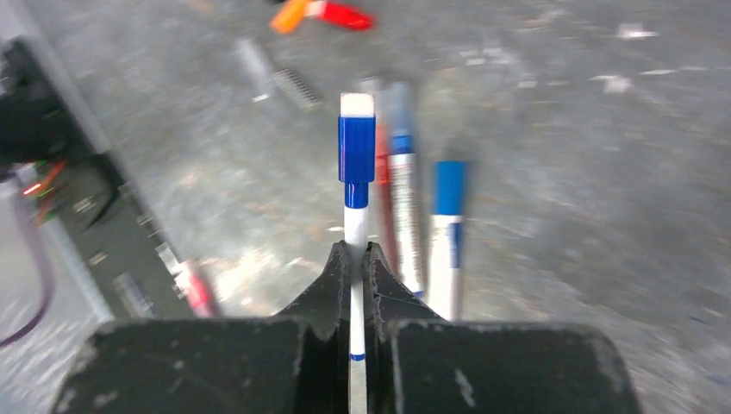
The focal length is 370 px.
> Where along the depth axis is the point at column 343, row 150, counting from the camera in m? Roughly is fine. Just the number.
0.13
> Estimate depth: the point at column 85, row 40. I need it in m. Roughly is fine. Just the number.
0.34
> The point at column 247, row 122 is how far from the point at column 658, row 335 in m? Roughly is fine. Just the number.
0.29
